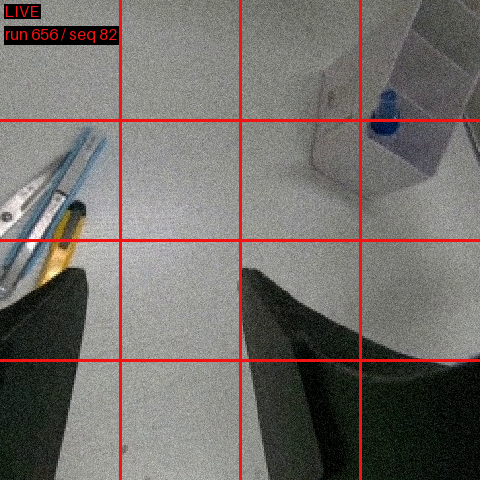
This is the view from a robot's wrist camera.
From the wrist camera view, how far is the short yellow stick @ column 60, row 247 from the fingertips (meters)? 0.171 meters
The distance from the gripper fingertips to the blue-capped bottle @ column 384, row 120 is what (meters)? 0.317 meters
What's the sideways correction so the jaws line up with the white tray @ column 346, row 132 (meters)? Right: 0.164 meters
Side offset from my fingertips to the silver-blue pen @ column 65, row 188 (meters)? Left: 0.074 meters
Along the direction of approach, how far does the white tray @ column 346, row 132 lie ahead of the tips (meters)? 0.249 meters
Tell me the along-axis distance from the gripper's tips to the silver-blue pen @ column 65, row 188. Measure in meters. 0.139 meters
